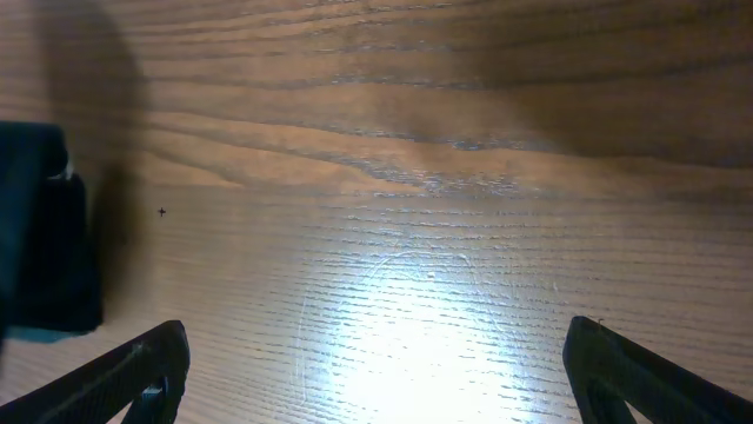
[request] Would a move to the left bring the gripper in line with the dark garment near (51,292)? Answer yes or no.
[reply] Yes.
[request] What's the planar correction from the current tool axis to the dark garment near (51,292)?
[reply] 18.8cm left; 6.3cm down.
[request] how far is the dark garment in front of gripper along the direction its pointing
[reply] Roughly 10.7cm.
